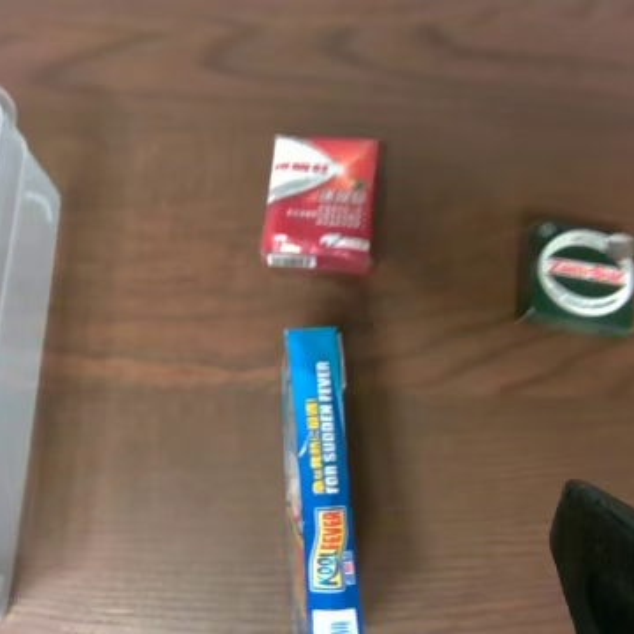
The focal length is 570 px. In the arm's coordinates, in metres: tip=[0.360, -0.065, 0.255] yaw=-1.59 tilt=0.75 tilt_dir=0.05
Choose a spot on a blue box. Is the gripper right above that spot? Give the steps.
Blue box: pixel (316, 455)
Spot straight below the gripper: (296, 512)
Gap right in the picture ~ 0.009 m
Gap up in the picture ~ 0.024 m
Picture right, in the arm's axes = (cos(yaw), sin(yaw)) = (cos(-1.59), sin(-1.59)) = (-0.019, -1.000)
Picture up, in the arm's axes = (-sin(yaw), cos(yaw)) = (1.000, -0.019)
Move = gap right * picture right + gap up * picture up = 0.009 * (-0.019, -1.000) + 0.024 * (1.000, -0.019) = (0.024, -0.009) m
Target = tip + move = (0.360, -0.065) + (0.024, -0.009) = (0.384, -0.074) m
Distance to move = sqrt(0.024**2 + (-0.009)**2) = 0.026 m
Lined up (within 0.02 m)? 0.026 >= 0.02, so no
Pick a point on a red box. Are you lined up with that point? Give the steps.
Red box: pixel (323, 168)
Spot straight below the gripper: (296, 512)
Gap right in the picture ~ 0.018 m
Gap up in the picture ~ 0.211 m
Picture right, in the arm's axes = (cos(yaw), sin(yaw)) = (cos(-1.59), sin(-1.59)) = (-0.019, -1.000)
Picture up, in the arm's axes = (-sin(yaw), cos(yaw)) = (1.000, -0.019)
Move = gap right * picture right + gap up * picture up = 0.018 * (-0.019, -1.000) + 0.211 * (1.000, -0.019) = (0.211, -0.022) m
Target = tip + move = (0.360, -0.065) + (0.211, -0.022) = (0.571, -0.087) m
Distance to move = sqrt(0.211**2 + (-0.022)**2) = 0.212 m
Lined up (within 0.02 m)? 0.212 >= 0.02, so no
